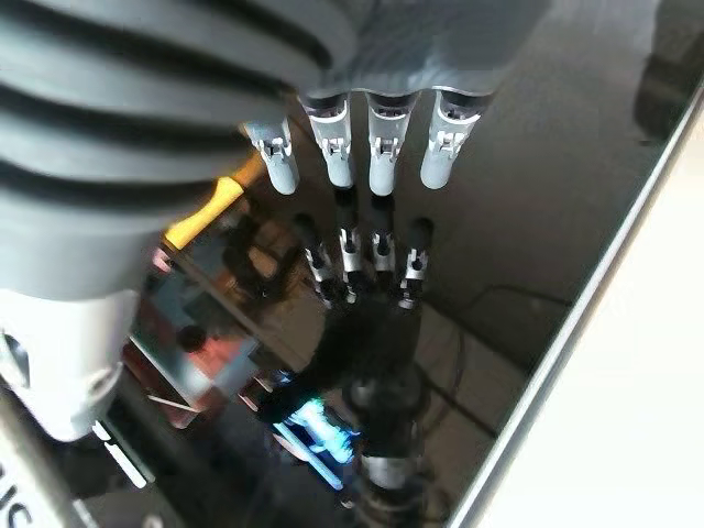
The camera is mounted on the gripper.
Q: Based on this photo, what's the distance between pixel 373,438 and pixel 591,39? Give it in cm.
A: approx 15.1 centimeters
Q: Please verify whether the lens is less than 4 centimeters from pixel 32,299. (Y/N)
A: N
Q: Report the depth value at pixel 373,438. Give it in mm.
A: Looks like 110 millimeters.
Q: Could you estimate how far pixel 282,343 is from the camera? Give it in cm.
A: It's roughly 14.9 centimeters from the lens.
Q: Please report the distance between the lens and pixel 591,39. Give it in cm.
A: Roughly 11.6 centimeters from the viewpoint.
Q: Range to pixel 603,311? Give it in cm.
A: It's roughly 9.9 centimeters from the lens.
